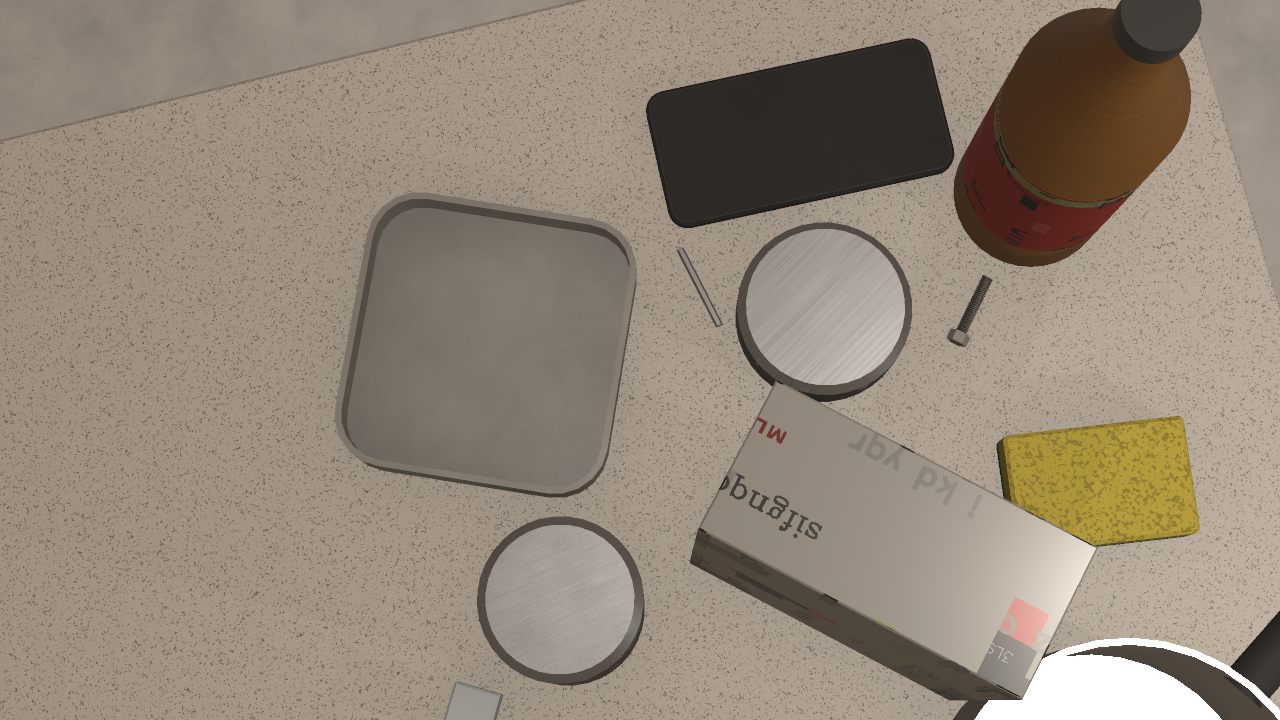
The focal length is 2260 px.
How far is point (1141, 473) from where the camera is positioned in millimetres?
1091

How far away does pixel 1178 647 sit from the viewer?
1010mm

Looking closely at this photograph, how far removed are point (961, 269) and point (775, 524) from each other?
0.938 feet

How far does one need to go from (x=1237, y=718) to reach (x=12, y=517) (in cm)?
60.1

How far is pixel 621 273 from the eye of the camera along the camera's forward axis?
113.0 cm

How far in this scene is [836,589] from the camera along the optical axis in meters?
0.888

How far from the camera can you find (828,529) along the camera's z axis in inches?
35.09

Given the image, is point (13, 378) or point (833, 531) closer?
point (833, 531)

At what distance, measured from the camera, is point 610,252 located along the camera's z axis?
1132 mm

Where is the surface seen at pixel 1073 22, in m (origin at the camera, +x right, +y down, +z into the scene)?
(0.180, -0.140, 0.938)

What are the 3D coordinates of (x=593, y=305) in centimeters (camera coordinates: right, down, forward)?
(-2.3, -2.7, 112.8)

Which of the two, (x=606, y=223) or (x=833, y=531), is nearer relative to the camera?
(x=833, y=531)

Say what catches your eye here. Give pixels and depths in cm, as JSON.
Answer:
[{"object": "sponge", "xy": [1105, 480], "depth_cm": 109.1}, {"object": "phone", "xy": [799, 133], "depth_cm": 113.5}]

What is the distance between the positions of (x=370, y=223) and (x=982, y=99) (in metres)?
0.316

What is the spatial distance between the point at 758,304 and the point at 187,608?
1.040ft

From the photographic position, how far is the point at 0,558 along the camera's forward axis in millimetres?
1114

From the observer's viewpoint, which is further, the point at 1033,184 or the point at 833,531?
the point at 1033,184

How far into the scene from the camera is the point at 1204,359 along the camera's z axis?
1125mm
